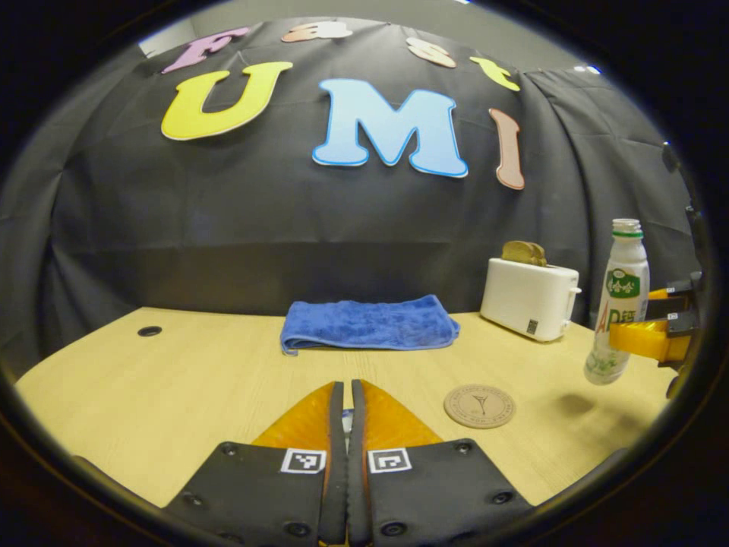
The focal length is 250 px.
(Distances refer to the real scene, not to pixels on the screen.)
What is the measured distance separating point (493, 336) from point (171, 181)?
0.848 meters

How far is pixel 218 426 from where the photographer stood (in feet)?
0.572

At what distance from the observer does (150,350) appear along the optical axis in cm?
28.5

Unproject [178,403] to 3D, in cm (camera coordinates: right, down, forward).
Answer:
(-22.7, 18.5, 18.9)

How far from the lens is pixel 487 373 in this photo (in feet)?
1.054

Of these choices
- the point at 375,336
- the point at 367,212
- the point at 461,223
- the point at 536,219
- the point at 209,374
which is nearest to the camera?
the point at 209,374

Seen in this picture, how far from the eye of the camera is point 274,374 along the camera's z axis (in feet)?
1.015

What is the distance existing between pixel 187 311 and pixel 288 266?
1.056 feet

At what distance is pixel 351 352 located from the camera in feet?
1.322

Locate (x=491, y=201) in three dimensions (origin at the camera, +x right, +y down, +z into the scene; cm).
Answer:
(36.6, -23.0, 59.0)

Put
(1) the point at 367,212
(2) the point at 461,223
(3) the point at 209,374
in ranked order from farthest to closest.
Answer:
1. (2) the point at 461,223
2. (1) the point at 367,212
3. (3) the point at 209,374

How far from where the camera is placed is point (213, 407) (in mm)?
204

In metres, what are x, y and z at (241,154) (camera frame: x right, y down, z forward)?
(-0.275, -0.316, 0.439)

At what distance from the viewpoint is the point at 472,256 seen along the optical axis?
610 mm

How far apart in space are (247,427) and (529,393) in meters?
0.375

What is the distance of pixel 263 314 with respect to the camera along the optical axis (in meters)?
0.535

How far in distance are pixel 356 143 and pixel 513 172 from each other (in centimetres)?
49.0

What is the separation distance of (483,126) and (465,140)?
4.65 inches

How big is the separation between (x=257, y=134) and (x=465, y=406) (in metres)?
0.706

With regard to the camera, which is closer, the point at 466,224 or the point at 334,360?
the point at 334,360

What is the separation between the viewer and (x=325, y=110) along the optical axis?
18.54 inches

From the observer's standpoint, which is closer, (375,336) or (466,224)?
(375,336)

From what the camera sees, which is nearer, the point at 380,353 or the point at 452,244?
the point at 380,353
